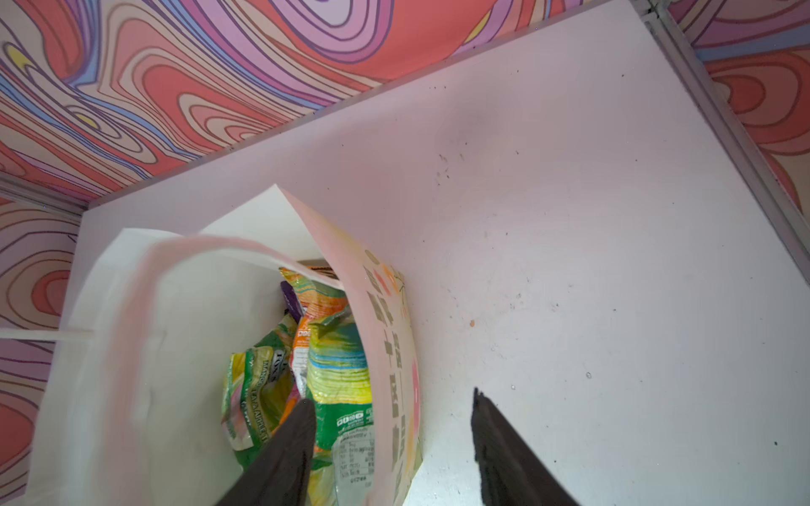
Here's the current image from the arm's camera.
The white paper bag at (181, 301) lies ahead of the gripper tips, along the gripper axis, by 0.116 m.
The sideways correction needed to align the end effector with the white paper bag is 0.154 m to the left.
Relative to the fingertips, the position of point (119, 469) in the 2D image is lower.
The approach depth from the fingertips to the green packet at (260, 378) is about 0.106 m.
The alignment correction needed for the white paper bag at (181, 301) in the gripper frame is 0.154 m to the left and 0.040 m down.
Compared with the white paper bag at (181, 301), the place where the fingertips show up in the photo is lower.
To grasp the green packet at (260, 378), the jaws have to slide left.
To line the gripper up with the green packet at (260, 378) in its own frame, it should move 0.104 m to the left and 0.106 m down.
